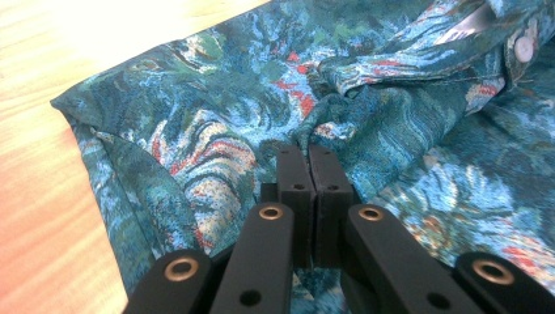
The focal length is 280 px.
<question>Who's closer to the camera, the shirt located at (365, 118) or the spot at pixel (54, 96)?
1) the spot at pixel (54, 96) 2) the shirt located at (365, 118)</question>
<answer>2)</answer>
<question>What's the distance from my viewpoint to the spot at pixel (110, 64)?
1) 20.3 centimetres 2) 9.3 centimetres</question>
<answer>1)</answer>
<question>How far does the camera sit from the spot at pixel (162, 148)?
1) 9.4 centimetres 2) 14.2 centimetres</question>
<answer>2)</answer>
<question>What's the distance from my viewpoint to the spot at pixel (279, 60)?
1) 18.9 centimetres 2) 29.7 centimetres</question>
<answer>1)</answer>
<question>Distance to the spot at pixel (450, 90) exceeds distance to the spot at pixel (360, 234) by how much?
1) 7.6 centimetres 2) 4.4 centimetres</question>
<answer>1)</answer>
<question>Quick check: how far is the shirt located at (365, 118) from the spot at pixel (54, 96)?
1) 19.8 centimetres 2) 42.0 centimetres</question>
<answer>1)</answer>
